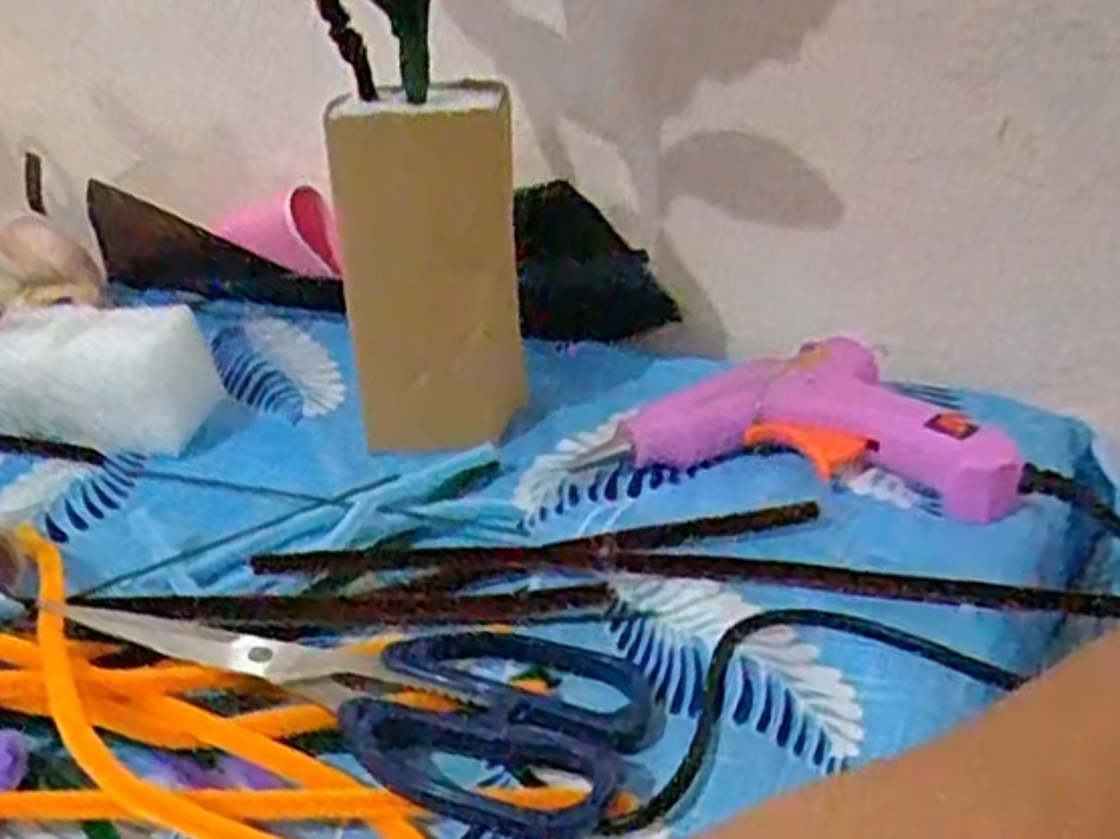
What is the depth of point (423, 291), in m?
0.45
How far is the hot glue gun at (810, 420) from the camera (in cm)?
42.7
